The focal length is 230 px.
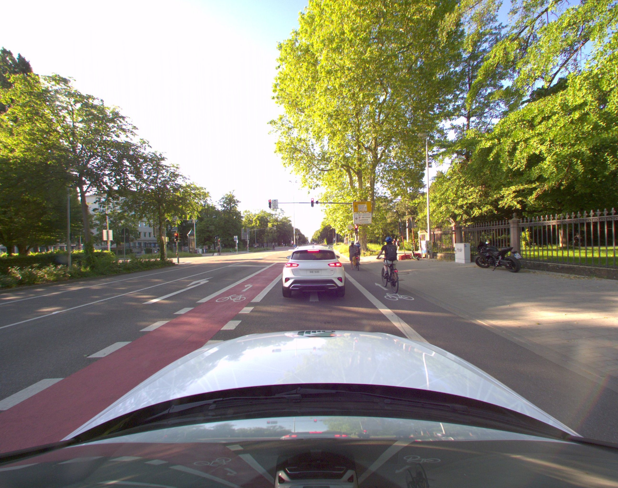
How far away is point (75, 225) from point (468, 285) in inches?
1154

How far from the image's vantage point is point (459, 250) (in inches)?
488

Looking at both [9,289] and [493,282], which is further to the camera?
[9,289]

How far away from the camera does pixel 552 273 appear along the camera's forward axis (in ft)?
25.3

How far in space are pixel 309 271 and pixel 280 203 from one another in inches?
697

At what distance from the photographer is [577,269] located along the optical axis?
728 centimetres

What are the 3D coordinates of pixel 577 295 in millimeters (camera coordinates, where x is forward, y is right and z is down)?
(5373, 6144, 1211)

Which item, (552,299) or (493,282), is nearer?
(552,299)

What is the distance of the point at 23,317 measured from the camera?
5295 millimetres

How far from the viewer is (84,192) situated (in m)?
13.4

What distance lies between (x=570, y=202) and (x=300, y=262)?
86.6 ft

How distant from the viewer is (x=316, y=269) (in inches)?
245

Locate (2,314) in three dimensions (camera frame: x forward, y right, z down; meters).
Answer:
(5.74, -7.71, 1.76)

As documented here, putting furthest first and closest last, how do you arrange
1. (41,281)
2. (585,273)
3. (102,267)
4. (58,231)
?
(58,231) → (102,267) → (41,281) → (585,273)

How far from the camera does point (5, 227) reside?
16.1 meters

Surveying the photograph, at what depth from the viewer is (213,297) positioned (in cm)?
685

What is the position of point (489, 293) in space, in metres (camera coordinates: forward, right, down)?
(6.19, 4.70, 1.36)

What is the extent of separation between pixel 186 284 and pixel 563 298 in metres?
11.4

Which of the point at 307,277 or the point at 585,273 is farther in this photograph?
the point at 585,273

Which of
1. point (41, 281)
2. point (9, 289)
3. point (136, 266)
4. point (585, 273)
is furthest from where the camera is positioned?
point (136, 266)

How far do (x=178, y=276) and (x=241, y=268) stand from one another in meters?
3.94

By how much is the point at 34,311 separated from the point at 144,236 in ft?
268

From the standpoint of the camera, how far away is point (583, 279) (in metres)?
6.53
